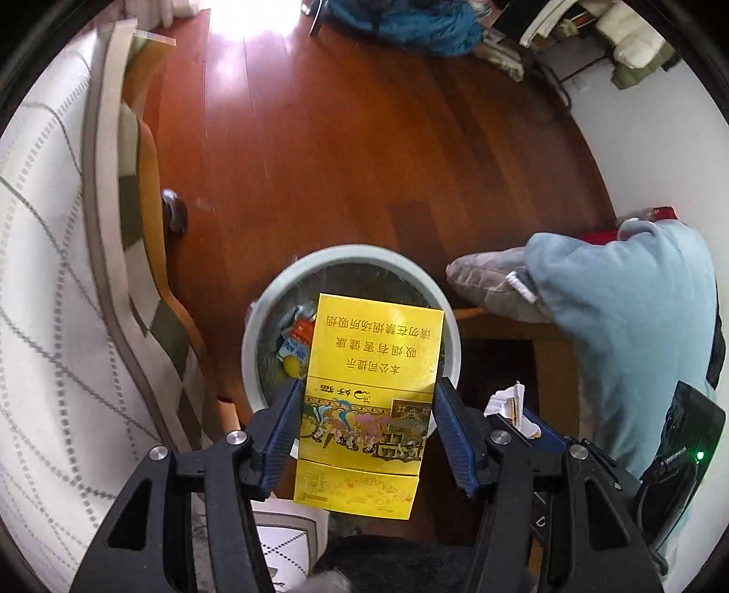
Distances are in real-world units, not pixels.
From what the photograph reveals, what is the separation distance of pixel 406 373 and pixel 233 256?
47.5cm

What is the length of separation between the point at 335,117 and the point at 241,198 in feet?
1.026

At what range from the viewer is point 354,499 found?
103 mm

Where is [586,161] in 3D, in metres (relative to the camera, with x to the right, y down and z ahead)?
(1.286, -0.874, 1.088)

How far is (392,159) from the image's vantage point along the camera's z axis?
611 mm

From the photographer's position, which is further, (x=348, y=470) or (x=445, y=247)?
(x=445, y=247)

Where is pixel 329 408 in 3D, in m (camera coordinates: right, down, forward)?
(-0.016, 0.040, 0.111)

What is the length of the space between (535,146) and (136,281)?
130.6 cm

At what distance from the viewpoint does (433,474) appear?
616 millimetres

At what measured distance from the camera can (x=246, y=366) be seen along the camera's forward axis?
239mm

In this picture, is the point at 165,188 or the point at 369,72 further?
the point at 369,72

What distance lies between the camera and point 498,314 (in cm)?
34.6

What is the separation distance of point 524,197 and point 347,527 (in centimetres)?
105.7

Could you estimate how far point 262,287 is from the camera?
1.639ft

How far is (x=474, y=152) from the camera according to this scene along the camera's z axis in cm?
71.7

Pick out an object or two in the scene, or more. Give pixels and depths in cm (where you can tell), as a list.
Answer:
- wood floor (365,160): 58.6 cm
- bed (55,274)
- yellow carton (369,402): 11.0 cm

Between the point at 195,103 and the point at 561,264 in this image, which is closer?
the point at 561,264

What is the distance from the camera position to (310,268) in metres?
0.269
